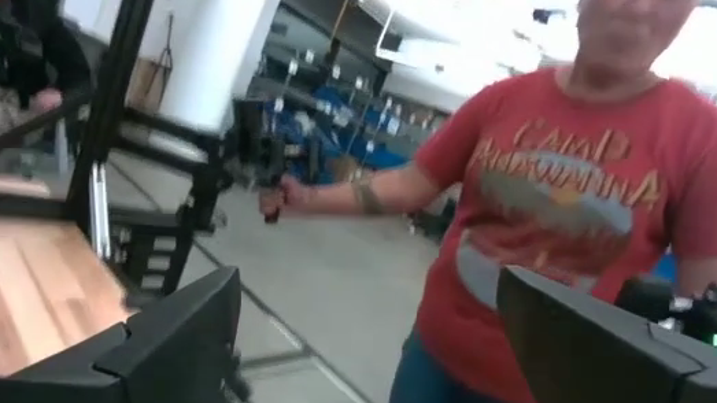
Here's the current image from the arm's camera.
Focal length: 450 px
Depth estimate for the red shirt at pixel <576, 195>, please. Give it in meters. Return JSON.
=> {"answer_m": 0.65}
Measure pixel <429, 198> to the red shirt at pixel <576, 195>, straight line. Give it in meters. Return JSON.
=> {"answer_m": 0.24}
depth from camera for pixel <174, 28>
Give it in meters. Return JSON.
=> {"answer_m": 4.11}
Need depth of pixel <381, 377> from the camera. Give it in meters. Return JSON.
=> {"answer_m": 2.60}
